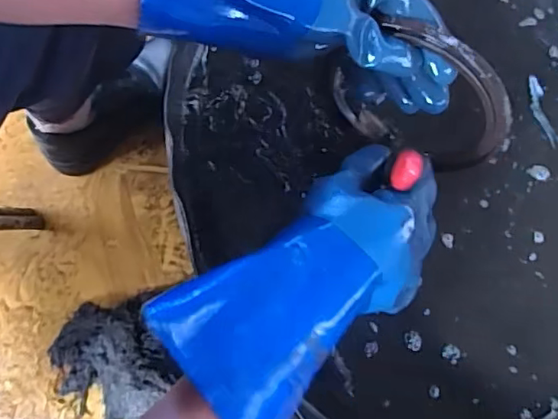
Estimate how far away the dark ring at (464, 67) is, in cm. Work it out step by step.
Edges: (336, 64), (508, 141)
Real span ≈ 14.1 cm
Span in pixels = √((508 - 336)² + (141 - 64)²) = 188 px
Focal length ≈ 570 px
Depth = focal length × real span / span in pixels = 570 × 14.1 / 188 = 42.8 cm
